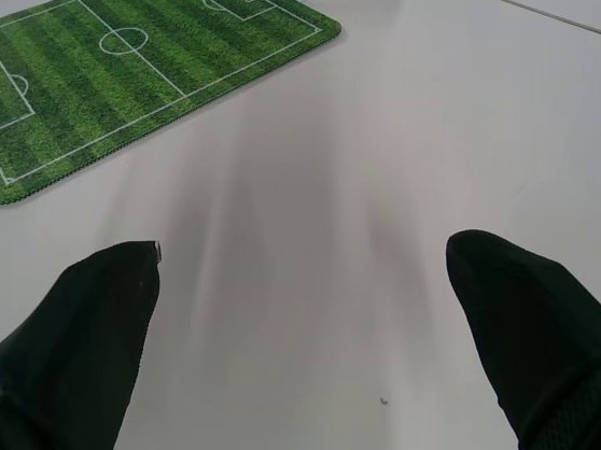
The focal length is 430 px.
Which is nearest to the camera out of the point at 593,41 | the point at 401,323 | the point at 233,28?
the point at 401,323

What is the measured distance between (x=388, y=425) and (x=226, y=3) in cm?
29.7

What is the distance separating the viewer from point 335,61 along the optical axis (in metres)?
0.256

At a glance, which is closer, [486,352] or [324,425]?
[486,352]

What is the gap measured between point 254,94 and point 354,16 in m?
0.106

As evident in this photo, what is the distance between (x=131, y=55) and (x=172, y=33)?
0.109 feet

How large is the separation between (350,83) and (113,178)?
137 millimetres

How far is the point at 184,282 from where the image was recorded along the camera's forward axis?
0.164 m

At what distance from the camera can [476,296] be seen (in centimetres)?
8.8

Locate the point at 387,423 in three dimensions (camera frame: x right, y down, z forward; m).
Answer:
(0.025, 0.058, 0.125)

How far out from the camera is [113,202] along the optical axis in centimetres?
19.4

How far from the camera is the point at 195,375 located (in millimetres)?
138

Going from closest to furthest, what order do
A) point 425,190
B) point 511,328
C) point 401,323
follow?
point 511,328 < point 401,323 < point 425,190

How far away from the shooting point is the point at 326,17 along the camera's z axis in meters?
0.289

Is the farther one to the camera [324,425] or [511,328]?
[324,425]

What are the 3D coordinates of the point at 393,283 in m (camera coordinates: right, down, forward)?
(0.034, 0.021, 0.154)

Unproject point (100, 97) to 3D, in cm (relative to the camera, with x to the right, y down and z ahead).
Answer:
(-11.7, -7.5, 24.4)

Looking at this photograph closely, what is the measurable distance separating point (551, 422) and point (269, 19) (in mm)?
288

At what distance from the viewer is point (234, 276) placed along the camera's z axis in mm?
163

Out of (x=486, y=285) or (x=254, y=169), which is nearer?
(x=486, y=285)

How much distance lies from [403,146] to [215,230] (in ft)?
0.312

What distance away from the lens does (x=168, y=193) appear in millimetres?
195

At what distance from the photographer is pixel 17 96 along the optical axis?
24.7 centimetres
